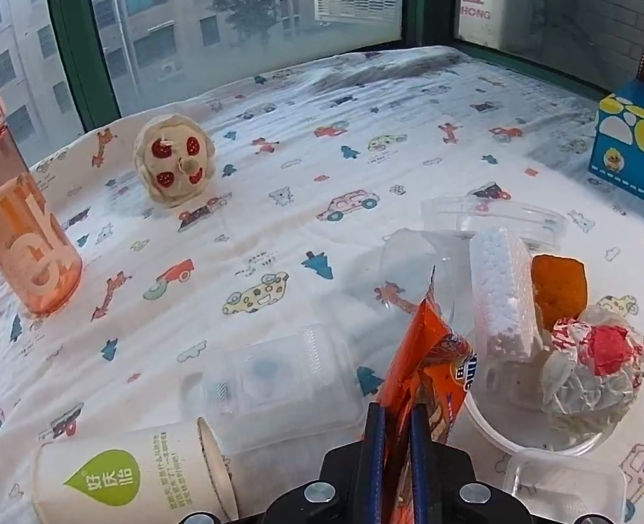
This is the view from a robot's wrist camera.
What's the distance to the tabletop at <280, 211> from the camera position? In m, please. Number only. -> 0.334
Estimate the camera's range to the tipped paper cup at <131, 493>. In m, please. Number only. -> 0.122
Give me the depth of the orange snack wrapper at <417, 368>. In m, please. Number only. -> 0.115
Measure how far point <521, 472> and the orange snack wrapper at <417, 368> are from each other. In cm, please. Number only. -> 10.3
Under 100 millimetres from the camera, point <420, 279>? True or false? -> False
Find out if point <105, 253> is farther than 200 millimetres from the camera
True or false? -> True
